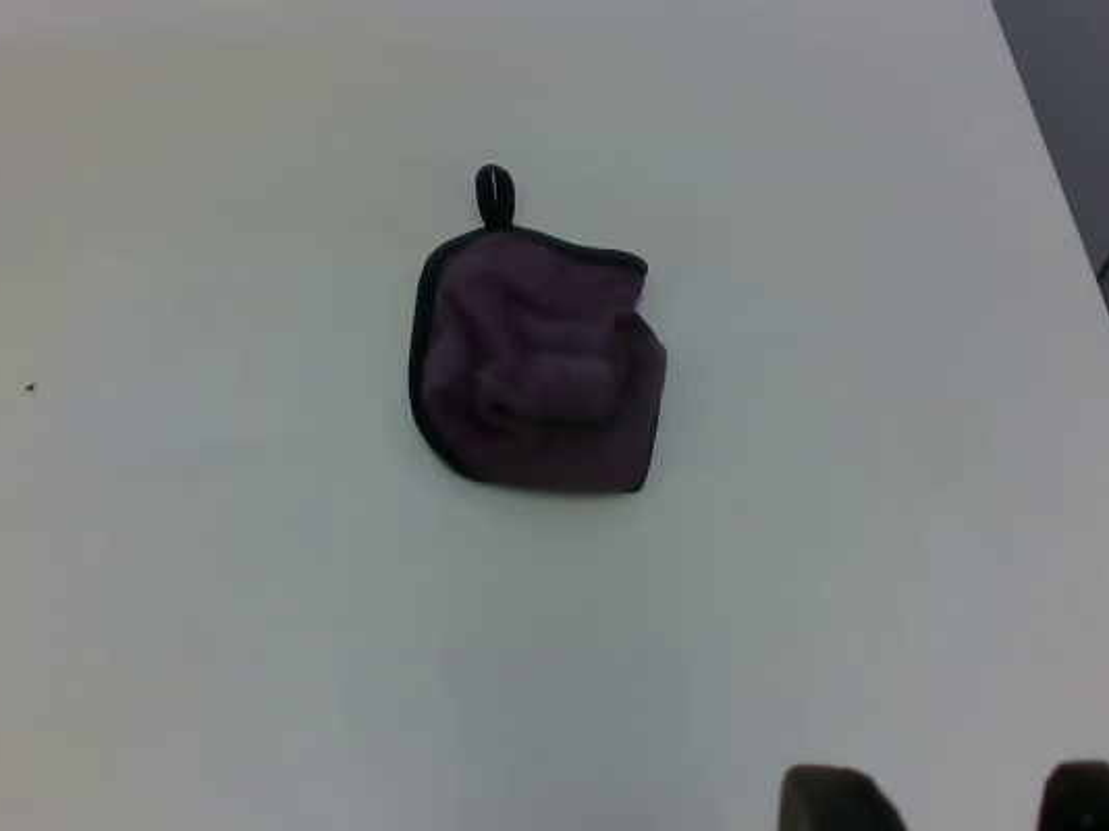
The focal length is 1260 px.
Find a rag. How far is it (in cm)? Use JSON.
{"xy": [538, 372], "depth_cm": 55.7}
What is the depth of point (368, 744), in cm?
49.5
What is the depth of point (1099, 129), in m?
1.007
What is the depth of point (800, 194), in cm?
65.9
